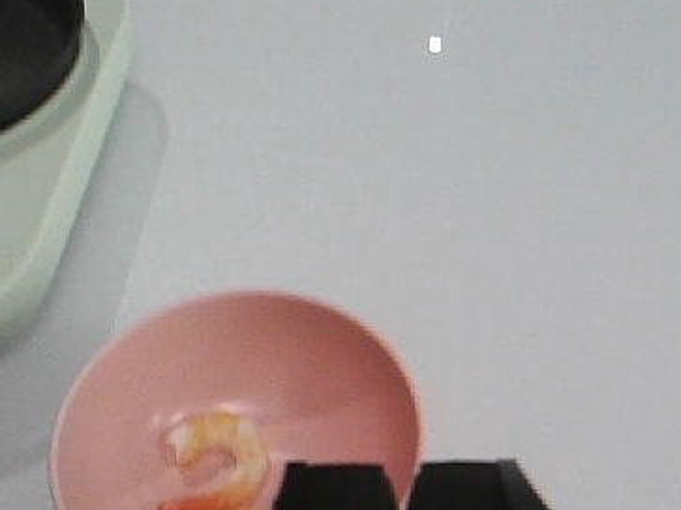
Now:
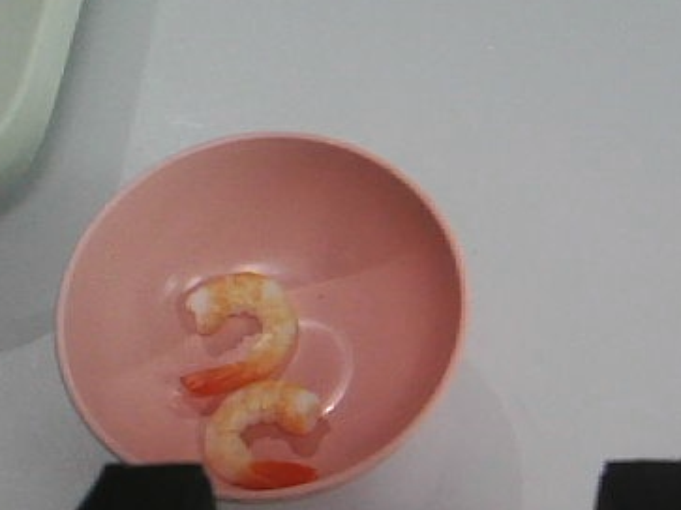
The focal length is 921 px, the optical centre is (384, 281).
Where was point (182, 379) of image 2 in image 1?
[161, 507]
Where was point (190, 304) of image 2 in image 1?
[171, 440]
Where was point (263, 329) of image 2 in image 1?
[237, 462]
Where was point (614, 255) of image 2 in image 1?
[556, 404]
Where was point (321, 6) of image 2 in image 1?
[299, 183]
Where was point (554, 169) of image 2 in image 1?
[502, 327]
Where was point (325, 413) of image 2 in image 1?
out of view
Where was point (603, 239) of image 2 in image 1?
[546, 388]
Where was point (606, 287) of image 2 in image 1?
[549, 432]
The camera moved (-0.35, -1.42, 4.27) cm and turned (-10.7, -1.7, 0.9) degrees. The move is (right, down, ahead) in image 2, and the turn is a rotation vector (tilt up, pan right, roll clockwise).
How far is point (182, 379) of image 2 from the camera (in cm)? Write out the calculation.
In image 1: (161, 507)
Lens distortion: small
With the camera's turn undone = (161, 507) rotated by (10.7, 1.7, -0.9) degrees = (198, 333)
Shift in y = 333 − 379 = -46 px
Pixels from centre = 333 − 281 = 52 px
Depth = (focal length × move down − pixels from centre × move ahead) / shift = (921 × (-1.42) − 52 × 4.27) / (-46) = (-1307.82 − 222.04) / (-46) = -1529.86 / (-46) = 33.3 cm
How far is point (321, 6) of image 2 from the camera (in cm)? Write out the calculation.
In image 1: (299, 183)
Lens distortion: small
With the camera's turn undone = (299, 183) rotated by (10.7, 1.7, -0.9) degrees = (321, 5)
Shift in y = 5 − 6 = -1 px, too small to triangulate
Depth ≈ 44.2 cm
